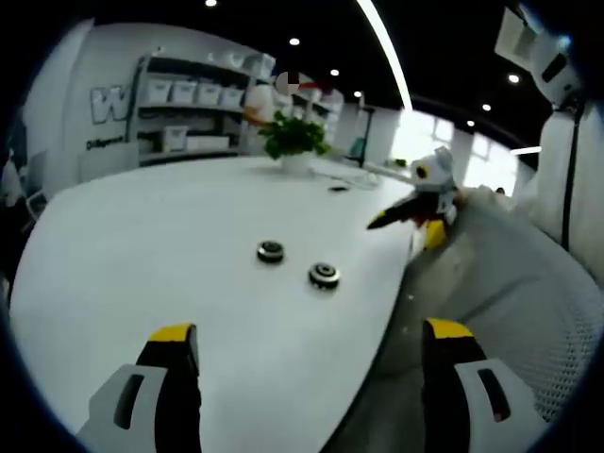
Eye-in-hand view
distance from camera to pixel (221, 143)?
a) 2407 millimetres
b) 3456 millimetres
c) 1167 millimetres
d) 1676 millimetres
a
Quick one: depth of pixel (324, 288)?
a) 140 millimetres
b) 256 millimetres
b
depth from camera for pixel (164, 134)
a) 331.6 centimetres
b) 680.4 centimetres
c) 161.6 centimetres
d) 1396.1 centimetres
c
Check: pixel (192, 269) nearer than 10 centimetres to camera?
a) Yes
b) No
b
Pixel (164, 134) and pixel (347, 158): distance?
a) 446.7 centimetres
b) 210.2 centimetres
b
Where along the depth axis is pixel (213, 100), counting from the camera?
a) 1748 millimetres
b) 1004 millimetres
a
